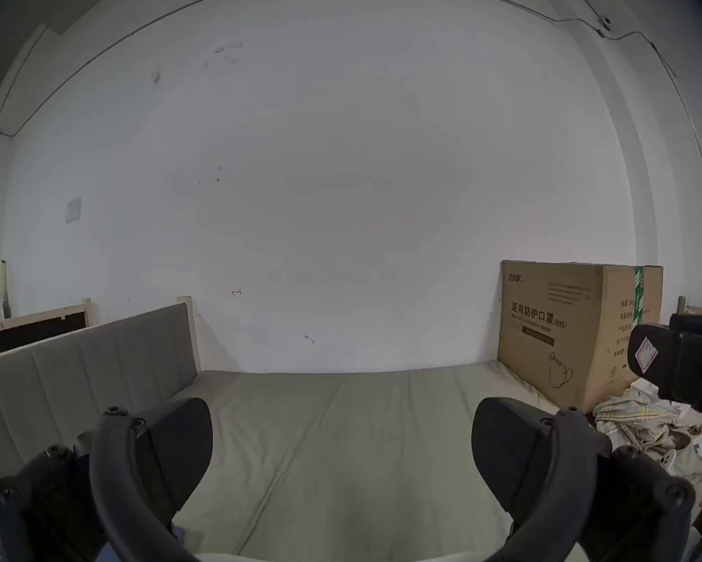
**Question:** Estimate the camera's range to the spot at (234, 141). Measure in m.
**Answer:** 1.050 m or so.

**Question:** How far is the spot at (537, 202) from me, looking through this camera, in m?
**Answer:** Around 1.073 m.

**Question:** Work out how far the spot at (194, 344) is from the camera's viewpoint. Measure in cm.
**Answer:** It's about 109.1 cm away.

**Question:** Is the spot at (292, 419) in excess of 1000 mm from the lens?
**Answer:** no

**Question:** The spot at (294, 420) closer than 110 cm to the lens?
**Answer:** yes

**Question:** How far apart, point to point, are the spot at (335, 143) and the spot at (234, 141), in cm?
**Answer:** It's about 49.7 cm.

